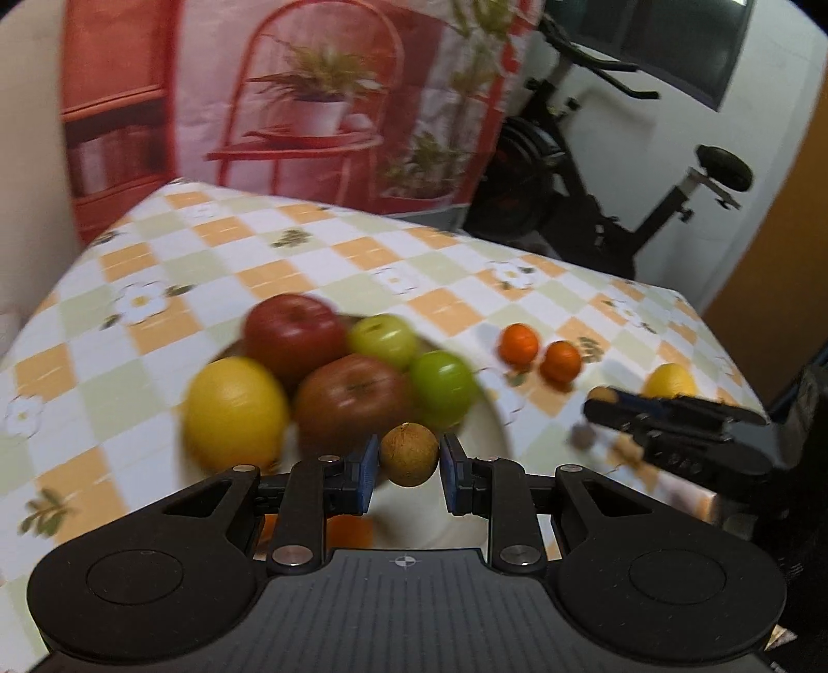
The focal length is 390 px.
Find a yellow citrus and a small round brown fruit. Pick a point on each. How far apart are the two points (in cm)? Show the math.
Yellow citrus: pixel (236, 412), depth ≈ 17.0 cm
Small round brown fruit: pixel (409, 458), depth ≈ 13.9 cm
Difference in the image plane ≈ 8.3 cm
Depth difference = 17.0 − 13.9 = 3.1 cm
Total distance = √(difference in the image plane² + depth difference²) = √(8.3² + 3.1²) = 8.9 cm
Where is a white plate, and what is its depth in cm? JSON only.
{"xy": [496, 433], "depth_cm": 24.1}
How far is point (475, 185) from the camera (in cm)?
129.8
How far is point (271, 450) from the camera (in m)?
0.181
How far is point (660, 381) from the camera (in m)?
0.303
